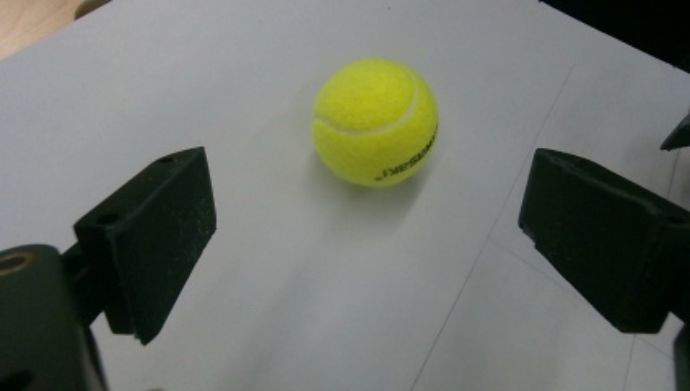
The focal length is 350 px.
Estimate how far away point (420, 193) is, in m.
0.21
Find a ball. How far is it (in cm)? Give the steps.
Location: (376, 123)
Edges: (375, 59), (375, 186)
Apparent span = 186 - 59 = 127 px
True span ≈ 6.2 cm
Distance from the camera = focal length × true span / apparent span = 350 × 6.2 / 127 = 17.1 cm
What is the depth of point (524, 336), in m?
0.18
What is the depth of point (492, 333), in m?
0.18
